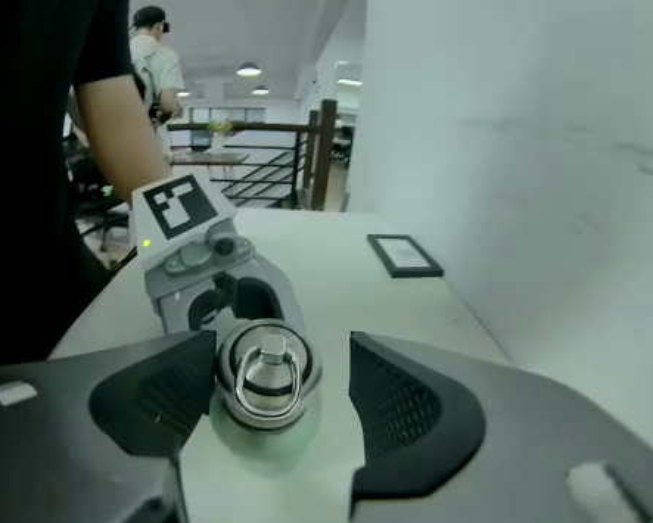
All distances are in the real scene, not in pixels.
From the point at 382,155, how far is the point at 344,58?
409.8cm

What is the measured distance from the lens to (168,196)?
0.153 m

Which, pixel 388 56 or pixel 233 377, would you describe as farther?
pixel 388 56

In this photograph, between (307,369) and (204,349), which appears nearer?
(204,349)

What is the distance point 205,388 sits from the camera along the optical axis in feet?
0.272

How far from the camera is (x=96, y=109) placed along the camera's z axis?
0.154 meters

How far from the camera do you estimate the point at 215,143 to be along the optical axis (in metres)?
1.550

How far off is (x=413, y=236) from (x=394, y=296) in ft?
0.712

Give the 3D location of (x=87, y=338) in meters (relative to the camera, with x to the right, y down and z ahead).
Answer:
(-0.284, 0.110, 0.177)

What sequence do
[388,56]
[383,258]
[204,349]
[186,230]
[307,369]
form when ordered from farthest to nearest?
[388,56]
[383,258]
[186,230]
[307,369]
[204,349]

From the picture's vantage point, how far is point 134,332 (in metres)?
0.211

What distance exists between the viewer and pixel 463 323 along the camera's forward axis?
329 millimetres

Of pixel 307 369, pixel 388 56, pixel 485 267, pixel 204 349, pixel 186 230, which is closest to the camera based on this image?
pixel 204 349

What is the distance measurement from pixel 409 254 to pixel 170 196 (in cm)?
43.6

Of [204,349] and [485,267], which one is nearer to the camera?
[204,349]

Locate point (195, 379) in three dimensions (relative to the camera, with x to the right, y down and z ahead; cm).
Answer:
(-5.0, 4.9, 7.5)

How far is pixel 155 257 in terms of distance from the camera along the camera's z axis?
0.460 feet

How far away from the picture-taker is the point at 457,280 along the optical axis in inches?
15.22

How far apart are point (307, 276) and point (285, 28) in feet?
11.665

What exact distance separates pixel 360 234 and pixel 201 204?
1.375 ft

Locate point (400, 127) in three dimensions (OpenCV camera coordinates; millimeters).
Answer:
(212, -351, 535)

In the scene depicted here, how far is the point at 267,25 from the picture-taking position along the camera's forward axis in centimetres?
190.5

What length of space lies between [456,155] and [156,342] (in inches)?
18.77
